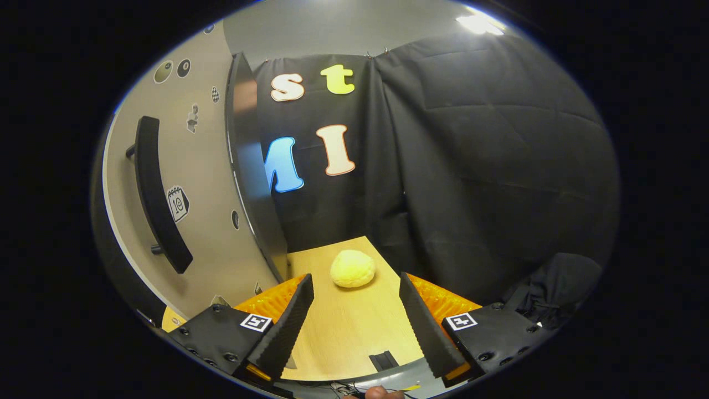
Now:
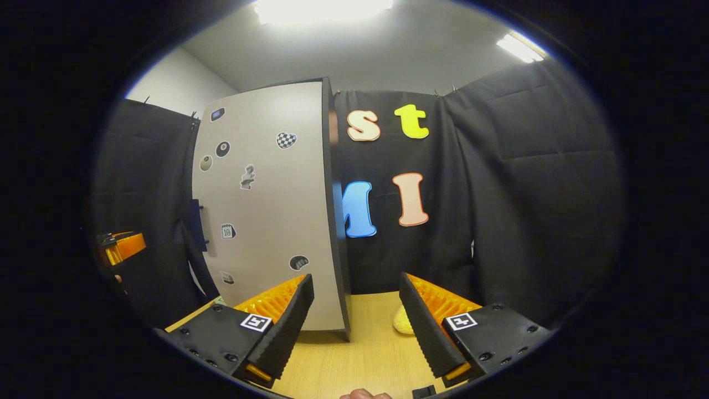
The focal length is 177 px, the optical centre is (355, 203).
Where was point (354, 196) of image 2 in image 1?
[278, 152]
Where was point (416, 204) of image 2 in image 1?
[342, 153]
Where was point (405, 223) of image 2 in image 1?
[331, 172]
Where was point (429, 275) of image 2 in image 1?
[366, 224]
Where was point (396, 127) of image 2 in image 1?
[321, 85]
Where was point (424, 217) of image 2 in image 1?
[351, 165]
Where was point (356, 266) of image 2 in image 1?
[288, 221]
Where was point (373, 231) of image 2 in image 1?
[301, 184]
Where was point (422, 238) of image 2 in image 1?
[351, 186]
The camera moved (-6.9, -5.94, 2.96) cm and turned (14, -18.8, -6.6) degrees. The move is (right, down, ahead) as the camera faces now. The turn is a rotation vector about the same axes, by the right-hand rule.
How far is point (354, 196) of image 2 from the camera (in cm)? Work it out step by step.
Same point in image 1: (278, 152)
Lens distortion: too large to triangulate
Depth by eye ≈ 85.4 cm
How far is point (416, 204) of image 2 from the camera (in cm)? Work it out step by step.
Same point in image 1: (342, 153)
Lens distortion: too large to triangulate
Depth by eye ≈ 89.8 cm
